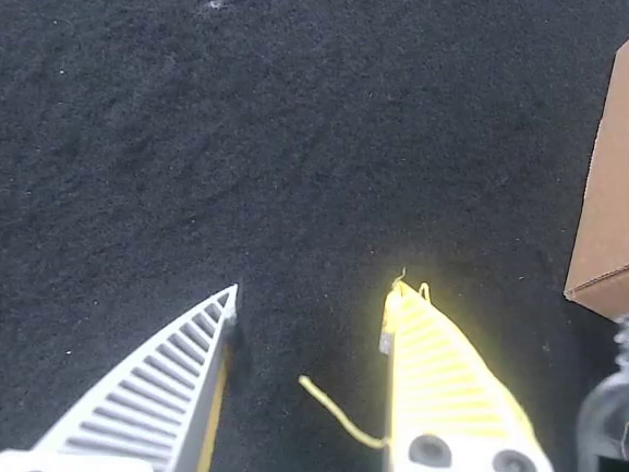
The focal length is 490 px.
Tell me the distance from the viewpoint to the cardboard box located at (x=620, y=194). (in cm) 21 centimetres
I want to know how far pixel (x=132, y=119) is from the camera. (in cm) 20 centimetres
Guess how far pixel (x=126, y=326) is from the lens. (in cm) 17 centimetres
Find the distance between pixel (x=126, y=166) and the camera. (in cm) 19 centimetres
